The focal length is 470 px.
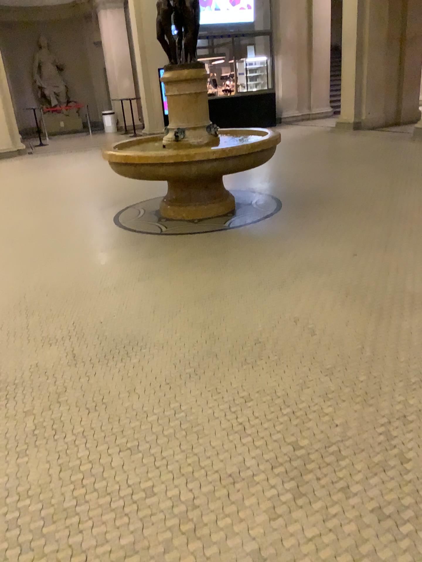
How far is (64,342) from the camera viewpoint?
9.18 ft

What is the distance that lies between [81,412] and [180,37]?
406cm

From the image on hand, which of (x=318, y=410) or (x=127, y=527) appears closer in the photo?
(x=127, y=527)

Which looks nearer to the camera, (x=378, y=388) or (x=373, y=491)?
(x=373, y=491)

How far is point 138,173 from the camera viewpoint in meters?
4.52

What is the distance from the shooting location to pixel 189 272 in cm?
364

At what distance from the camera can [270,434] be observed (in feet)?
6.30

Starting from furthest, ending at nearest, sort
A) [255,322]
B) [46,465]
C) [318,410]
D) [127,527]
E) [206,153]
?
[206,153]
[255,322]
[318,410]
[46,465]
[127,527]

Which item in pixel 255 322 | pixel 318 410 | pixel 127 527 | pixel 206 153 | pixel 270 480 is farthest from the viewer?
pixel 206 153

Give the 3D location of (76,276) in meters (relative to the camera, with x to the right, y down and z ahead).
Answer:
(-1.07, 0.01, 3.77)

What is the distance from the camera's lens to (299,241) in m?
4.09

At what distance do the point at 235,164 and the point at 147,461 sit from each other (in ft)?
11.1

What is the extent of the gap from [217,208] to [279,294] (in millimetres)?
1864

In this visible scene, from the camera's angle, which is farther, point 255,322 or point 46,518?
point 255,322

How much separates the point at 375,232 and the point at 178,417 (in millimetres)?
2801

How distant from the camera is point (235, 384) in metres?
2.27

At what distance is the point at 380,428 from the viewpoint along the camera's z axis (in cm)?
190

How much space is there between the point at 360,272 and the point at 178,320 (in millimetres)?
1388

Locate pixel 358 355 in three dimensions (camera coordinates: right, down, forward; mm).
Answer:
(761, 415, 2400)

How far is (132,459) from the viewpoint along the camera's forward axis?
6.09 ft

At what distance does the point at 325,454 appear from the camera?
1.79m

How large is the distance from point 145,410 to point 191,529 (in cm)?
68

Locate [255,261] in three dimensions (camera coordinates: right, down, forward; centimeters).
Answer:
(36, -11, 374)
